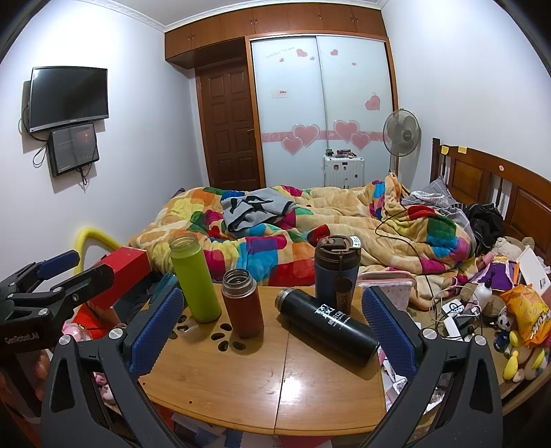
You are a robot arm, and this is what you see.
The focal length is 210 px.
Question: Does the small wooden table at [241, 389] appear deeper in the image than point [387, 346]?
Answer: yes

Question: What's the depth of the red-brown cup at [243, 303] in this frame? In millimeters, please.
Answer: I'd say 324 millimeters.

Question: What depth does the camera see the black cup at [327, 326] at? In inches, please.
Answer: Its depth is about 12.2 inches.

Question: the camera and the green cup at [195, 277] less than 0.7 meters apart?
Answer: yes

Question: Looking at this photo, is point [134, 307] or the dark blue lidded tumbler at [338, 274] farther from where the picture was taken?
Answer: Point [134, 307] is farther.

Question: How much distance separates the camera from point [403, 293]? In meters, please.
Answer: Around 0.507 meters.

